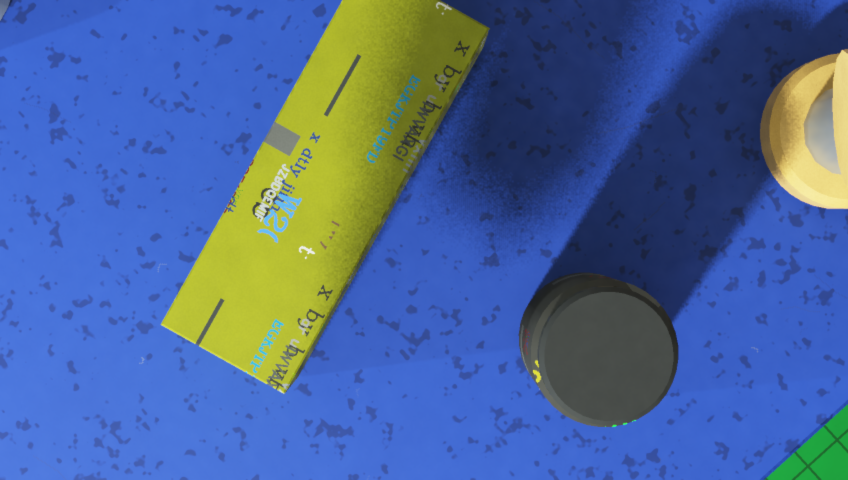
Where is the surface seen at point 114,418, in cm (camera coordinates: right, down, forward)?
(-14.3, 8.3, 99.0)

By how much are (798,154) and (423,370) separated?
0.648 feet

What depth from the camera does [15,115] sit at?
0.99m

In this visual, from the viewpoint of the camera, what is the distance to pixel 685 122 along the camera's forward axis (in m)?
0.99

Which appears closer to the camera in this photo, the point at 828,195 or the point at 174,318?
the point at 174,318

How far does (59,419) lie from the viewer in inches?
38.99

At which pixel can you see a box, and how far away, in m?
[324,183], 0.892 m

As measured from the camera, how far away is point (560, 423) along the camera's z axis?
990mm

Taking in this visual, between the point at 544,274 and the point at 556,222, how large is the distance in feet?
0.08

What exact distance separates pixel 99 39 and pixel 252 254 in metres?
0.16

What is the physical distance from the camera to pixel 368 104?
0.89 metres

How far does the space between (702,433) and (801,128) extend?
0.15m

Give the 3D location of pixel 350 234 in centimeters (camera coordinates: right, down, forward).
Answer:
(-3.1, -0.2, 89.2)

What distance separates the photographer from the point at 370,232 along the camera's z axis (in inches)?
35.13

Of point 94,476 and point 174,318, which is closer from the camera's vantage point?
point 174,318

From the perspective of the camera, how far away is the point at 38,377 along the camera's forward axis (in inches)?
38.98

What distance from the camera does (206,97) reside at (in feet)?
3.24
